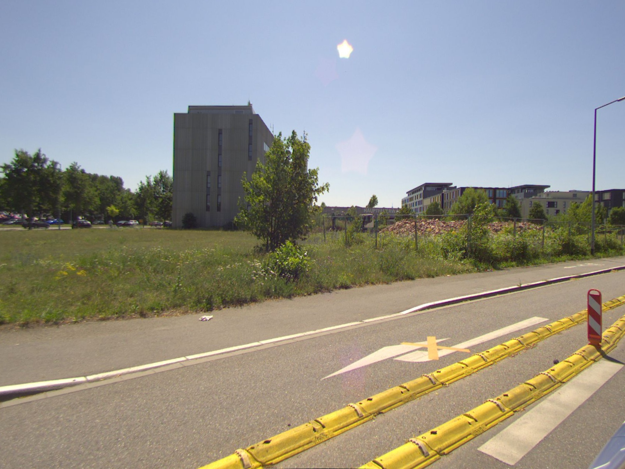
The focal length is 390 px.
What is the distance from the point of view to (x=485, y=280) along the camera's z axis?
1099 cm

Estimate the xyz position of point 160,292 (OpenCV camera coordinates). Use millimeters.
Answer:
(-2905, 1071, 7547)

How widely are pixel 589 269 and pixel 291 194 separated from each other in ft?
39.4

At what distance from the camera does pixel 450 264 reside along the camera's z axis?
12.6 meters

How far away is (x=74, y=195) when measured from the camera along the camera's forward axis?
2406 inches

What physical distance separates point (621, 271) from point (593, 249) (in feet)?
29.0

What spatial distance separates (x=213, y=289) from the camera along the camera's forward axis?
742 centimetres

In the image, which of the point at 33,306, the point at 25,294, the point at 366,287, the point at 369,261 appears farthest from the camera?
the point at 369,261

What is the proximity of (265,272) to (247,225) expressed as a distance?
25.1 feet

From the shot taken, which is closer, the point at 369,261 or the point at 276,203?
the point at 369,261

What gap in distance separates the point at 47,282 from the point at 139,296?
2494 millimetres

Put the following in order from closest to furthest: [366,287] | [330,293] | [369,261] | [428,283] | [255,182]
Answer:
[330,293], [366,287], [428,283], [369,261], [255,182]

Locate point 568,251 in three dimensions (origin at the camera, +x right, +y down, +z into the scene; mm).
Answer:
(13616, 883, 20176)

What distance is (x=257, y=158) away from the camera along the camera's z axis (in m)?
16.7

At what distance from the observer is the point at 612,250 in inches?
930

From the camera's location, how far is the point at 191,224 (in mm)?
77243

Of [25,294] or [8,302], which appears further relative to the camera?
[25,294]

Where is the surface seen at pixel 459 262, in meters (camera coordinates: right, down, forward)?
(4.97, 0.89, 12.90)

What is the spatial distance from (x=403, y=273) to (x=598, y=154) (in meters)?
18.2

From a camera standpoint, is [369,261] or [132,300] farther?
[369,261]

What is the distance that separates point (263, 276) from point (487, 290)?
5290 mm

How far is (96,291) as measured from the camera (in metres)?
7.17

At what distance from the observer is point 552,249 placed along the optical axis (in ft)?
62.3
